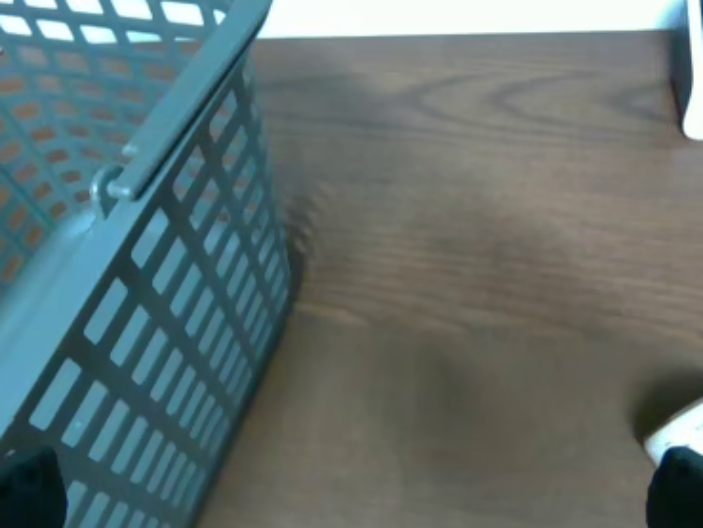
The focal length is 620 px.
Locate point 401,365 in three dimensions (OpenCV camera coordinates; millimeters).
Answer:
(37, 76, 465)

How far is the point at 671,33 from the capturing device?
609mm

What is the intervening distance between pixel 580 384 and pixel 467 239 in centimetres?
14.7

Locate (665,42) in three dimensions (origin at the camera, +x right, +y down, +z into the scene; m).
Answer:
(0.308, -0.216, 0.602)

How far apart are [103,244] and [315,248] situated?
32.0 cm

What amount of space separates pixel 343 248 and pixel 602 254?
0.687 feet

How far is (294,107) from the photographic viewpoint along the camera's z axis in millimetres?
630

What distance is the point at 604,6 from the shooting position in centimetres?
60.4

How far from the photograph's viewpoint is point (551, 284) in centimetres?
48.2

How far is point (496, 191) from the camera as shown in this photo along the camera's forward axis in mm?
537

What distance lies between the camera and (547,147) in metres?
0.555

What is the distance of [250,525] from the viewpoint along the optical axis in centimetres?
41.9

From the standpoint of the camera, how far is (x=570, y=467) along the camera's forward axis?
1.340ft

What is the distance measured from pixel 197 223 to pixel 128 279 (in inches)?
2.94

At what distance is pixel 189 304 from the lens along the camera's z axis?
0.306 metres

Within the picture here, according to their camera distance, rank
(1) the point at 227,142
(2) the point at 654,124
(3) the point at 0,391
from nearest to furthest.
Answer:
(3) the point at 0,391 → (1) the point at 227,142 → (2) the point at 654,124

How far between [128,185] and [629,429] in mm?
360

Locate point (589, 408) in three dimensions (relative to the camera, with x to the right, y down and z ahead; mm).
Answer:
(165, 100, 427)

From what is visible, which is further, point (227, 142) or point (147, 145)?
point (227, 142)

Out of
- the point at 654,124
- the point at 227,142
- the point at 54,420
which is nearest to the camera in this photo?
the point at 54,420

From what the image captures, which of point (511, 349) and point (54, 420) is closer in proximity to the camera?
point (54, 420)

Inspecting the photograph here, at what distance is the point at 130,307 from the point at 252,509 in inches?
8.93

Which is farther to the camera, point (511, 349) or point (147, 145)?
point (511, 349)
